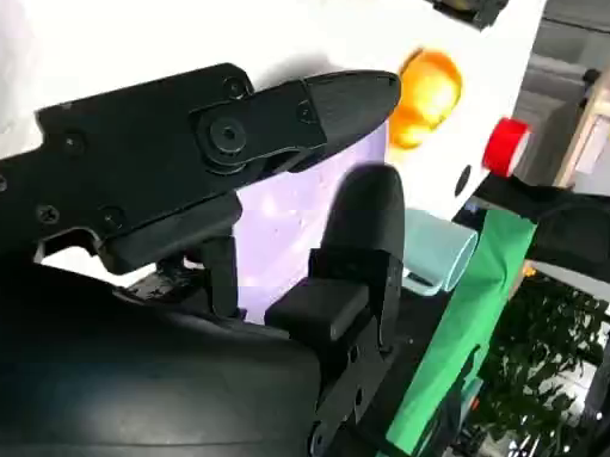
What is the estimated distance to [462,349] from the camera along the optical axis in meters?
0.998

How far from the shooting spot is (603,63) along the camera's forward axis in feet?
6.258

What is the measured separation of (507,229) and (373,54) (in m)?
0.915

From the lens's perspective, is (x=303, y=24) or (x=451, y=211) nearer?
(x=303, y=24)

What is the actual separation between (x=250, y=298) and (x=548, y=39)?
2.216m

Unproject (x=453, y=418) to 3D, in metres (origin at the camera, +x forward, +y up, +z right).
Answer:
(1.282, -0.540, 0.420)

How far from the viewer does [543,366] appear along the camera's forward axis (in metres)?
3.827

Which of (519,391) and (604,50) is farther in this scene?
(519,391)

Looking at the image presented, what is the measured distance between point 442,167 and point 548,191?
3.068 feet

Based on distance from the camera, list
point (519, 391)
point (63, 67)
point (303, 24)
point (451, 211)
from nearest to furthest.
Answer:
1. point (63, 67)
2. point (303, 24)
3. point (451, 211)
4. point (519, 391)

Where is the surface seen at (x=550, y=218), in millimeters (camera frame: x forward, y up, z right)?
(1344, 29, 724)

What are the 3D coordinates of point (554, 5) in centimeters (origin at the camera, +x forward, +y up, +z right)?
(209.8, 101.2, 112.7)

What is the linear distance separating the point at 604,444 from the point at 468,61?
5.051 meters

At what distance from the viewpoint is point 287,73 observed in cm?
29.2

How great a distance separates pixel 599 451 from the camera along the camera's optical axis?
4191 millimetres

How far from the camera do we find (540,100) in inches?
75.88

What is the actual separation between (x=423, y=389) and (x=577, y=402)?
4214 mm

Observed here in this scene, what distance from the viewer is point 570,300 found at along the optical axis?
3767 millimetres

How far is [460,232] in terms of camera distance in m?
0.521

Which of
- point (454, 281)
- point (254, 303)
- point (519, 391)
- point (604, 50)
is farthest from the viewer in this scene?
point (519, 391)

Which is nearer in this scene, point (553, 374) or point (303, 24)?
point (303, 24)

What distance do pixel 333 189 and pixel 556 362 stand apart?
4255 mm

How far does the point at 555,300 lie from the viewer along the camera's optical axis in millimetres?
3739
